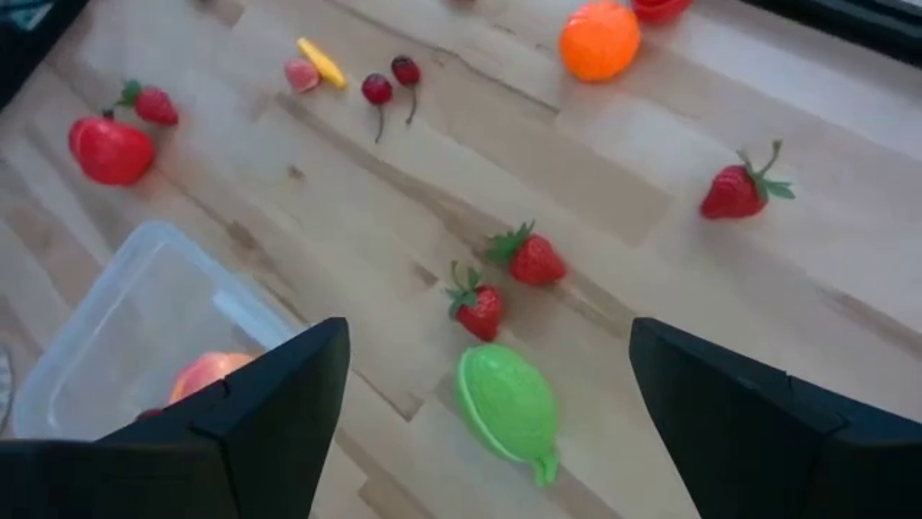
<question>For a vector drawn from the red fruit at (x=741, y=192) to the orange at (x=600, y=36) in image coordinates, does its horizontal component point left or right?</question>
<answer>left</answer>
<question>With x counting up from the image's left edge, would assigning the orange at (x=600, y=36)'s x to the red fruit at (x=741, y=192) by mistake give an x that is too large or too small?</question>
<answer>too small</answer>
